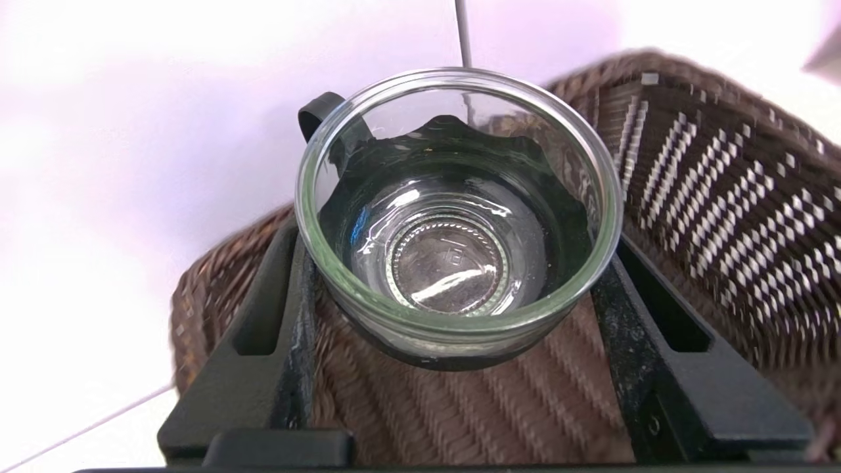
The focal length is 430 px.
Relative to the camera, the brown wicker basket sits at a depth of 22.1 centimeters.
